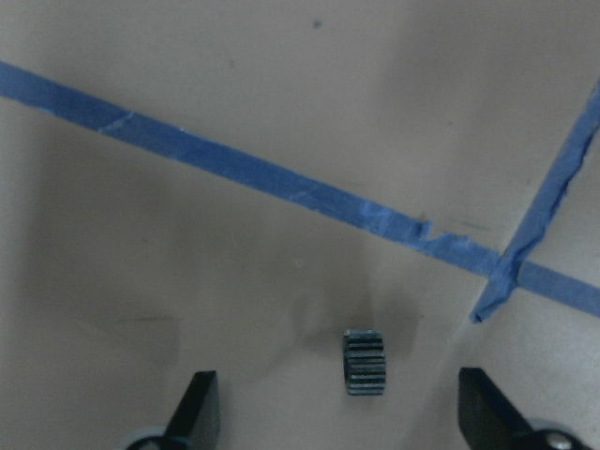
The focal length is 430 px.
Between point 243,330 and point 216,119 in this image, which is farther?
point 243,330

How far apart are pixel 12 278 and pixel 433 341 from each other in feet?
0.498

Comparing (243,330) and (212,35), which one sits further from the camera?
(243,330)

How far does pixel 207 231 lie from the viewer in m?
0.147

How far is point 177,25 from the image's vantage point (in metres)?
0.130

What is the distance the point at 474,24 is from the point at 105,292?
5.88 inches

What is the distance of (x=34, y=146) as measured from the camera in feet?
0.455

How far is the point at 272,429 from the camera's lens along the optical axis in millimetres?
170

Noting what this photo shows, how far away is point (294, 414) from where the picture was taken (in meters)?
0.168

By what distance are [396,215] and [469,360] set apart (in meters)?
0.064

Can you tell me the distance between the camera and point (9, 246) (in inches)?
5.82

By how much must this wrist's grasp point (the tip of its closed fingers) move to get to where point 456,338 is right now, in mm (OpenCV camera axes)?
(44, -16, 0)

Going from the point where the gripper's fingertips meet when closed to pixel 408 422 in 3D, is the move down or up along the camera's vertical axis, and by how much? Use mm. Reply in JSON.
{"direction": "down", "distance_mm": 19}

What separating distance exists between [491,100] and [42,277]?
161 mm

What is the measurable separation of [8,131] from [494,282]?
6.69 inches

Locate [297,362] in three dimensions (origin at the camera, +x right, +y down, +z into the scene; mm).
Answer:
(-2, 51, 162)

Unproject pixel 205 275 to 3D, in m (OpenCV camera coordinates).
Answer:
(-0.034, 0.017, 0.152)

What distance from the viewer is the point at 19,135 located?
138 millimetres

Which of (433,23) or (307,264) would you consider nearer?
(433,23)

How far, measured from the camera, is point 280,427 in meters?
0.170

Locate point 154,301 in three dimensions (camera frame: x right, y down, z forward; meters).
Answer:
(-0.053, 0.027, 0.154)

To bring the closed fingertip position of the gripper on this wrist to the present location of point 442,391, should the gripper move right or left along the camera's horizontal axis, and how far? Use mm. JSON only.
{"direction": "right", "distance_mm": 41}

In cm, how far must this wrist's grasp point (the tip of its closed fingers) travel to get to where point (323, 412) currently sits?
1.7

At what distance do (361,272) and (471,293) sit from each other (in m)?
0.041

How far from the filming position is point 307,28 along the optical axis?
131 millimetres
